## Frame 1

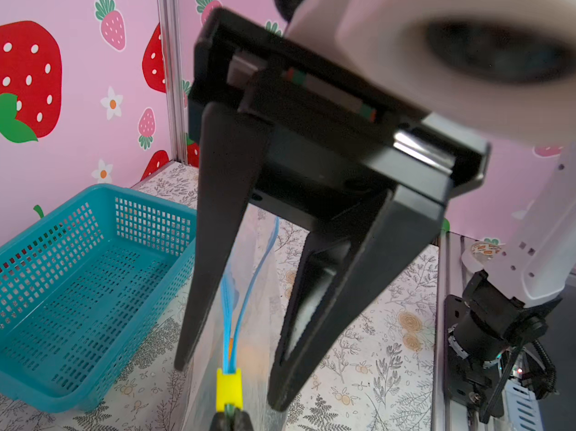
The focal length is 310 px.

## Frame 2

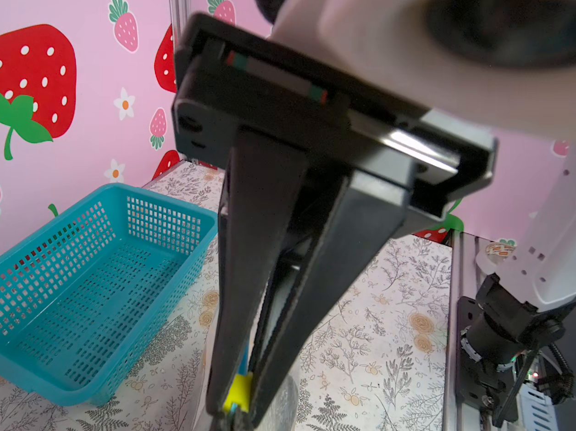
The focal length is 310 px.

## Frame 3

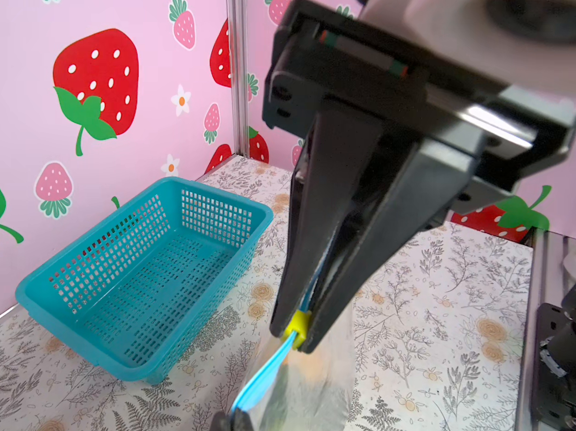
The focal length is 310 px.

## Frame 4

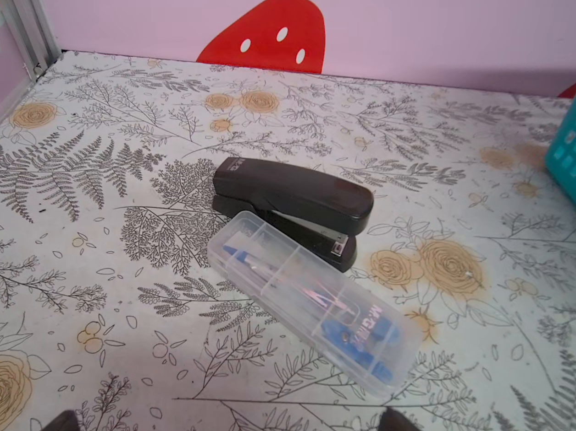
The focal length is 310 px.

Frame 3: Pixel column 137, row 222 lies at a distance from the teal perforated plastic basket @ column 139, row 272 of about 9.3 centimeters.
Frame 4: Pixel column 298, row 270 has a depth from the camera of 18.2 centimeters.
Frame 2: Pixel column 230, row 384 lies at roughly 9.1 centimeters from the camera.
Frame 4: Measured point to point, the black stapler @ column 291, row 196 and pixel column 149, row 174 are 12.5 centimeters apart.
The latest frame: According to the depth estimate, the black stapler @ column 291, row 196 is 19.1 centimeters from the camera.
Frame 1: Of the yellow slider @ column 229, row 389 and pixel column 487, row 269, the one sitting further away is pixel column 487, row 269.
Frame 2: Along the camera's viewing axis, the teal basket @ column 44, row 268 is 44.0 centimeters out.
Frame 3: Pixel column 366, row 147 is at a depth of 11.0 centimeters.
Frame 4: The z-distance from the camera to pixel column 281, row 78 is 36.4 centimeters.
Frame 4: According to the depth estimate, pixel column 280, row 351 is 16.7 centimeters from the camera.
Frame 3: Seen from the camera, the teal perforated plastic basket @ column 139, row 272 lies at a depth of 54.9 centimeters.
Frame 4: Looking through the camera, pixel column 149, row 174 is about 23.8 centimeters away.
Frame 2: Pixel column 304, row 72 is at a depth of 9.6 centimeters.
